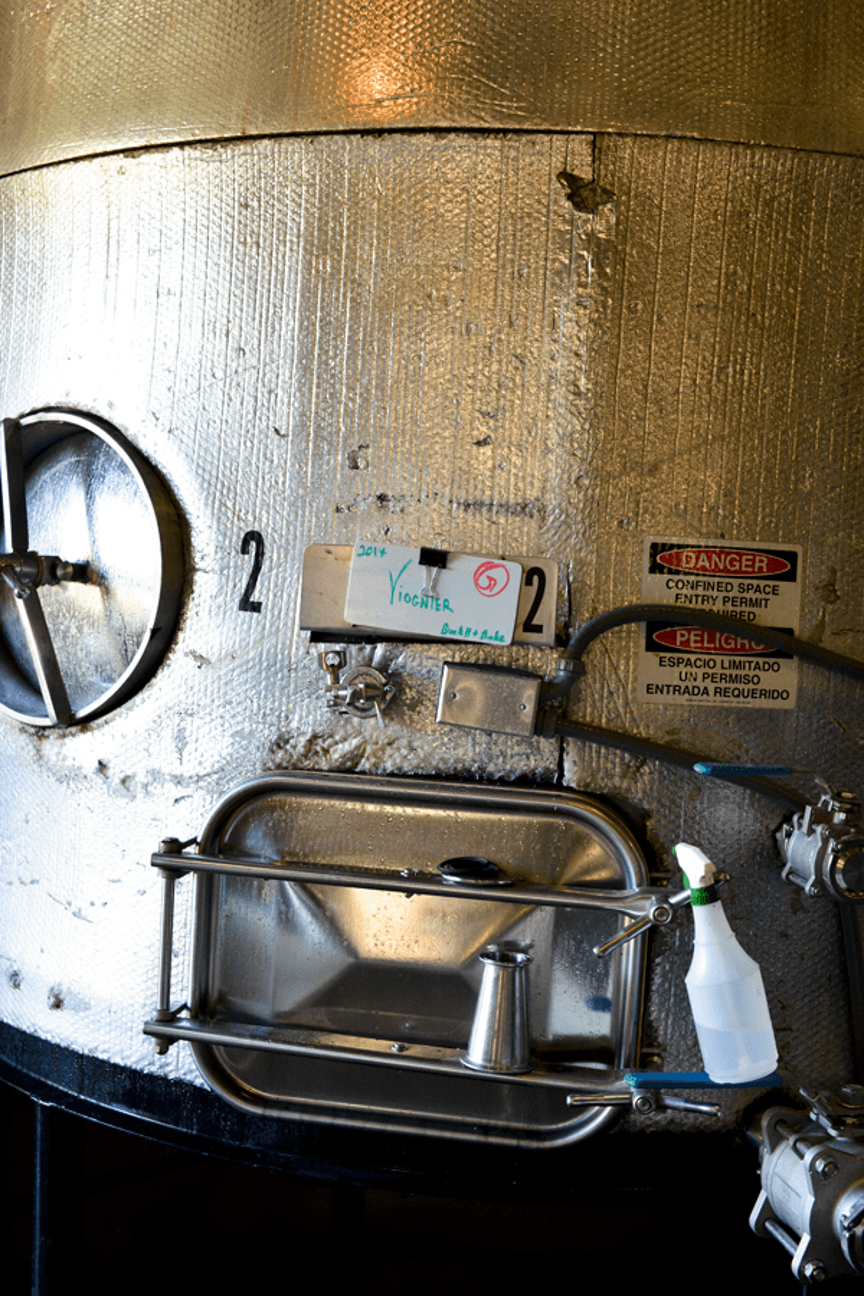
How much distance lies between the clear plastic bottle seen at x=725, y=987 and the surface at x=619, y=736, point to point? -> 1 ft.
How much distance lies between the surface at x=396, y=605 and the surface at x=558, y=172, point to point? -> 2 ft.
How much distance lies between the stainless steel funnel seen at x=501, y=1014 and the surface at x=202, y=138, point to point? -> 4 ft.
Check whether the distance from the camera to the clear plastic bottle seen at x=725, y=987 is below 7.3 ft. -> Yes.
